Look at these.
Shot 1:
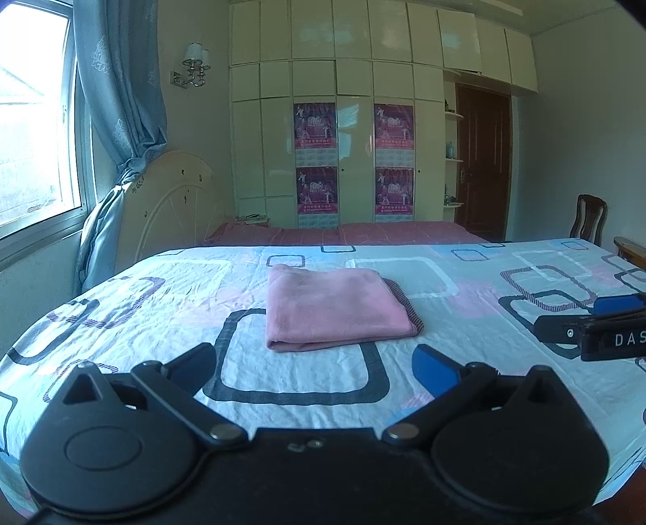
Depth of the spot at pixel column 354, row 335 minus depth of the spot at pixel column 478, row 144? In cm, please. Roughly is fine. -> -253 centimetres
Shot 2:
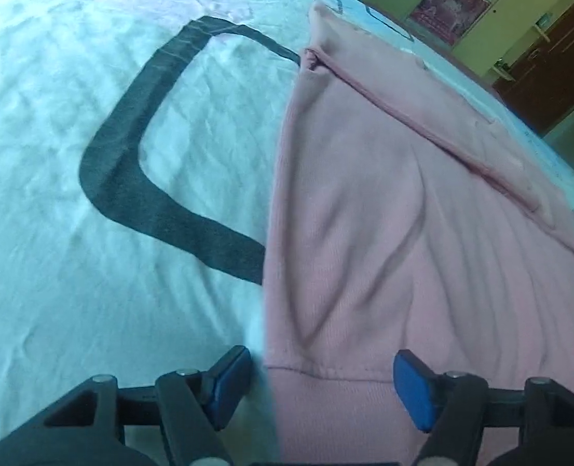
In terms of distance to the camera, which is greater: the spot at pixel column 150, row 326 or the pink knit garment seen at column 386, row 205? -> the pink knit garment seen at column 386, row 205
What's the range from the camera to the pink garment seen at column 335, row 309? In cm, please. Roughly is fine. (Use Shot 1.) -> 51 centimetres
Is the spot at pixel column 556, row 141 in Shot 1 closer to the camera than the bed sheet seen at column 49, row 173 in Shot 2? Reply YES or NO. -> NO
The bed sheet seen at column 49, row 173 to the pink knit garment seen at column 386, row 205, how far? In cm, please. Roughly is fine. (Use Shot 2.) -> 21 centimetres
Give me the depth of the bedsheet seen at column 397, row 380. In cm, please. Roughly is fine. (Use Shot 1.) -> 37 centimetres
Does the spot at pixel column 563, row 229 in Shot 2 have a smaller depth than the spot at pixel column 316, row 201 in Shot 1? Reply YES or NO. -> YES
